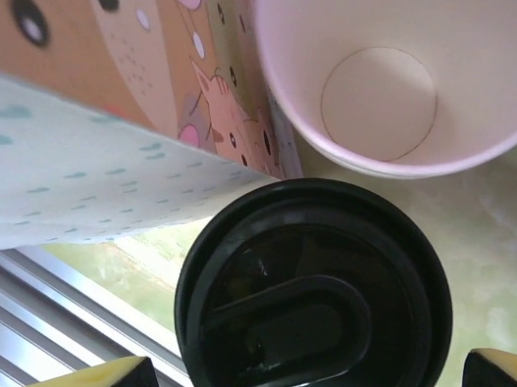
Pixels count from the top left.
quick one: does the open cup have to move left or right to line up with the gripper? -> left
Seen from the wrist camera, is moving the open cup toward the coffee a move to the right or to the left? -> left
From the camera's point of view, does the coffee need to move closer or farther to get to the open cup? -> farther
